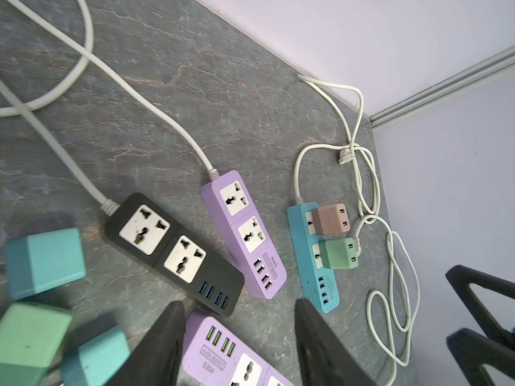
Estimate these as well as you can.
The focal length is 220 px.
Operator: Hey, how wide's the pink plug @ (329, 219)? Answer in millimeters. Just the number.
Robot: 50
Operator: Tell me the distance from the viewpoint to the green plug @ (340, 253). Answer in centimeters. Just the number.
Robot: 32.3
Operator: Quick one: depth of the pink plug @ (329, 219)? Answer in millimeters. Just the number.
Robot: 335
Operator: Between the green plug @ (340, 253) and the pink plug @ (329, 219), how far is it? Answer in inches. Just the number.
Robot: 1.9
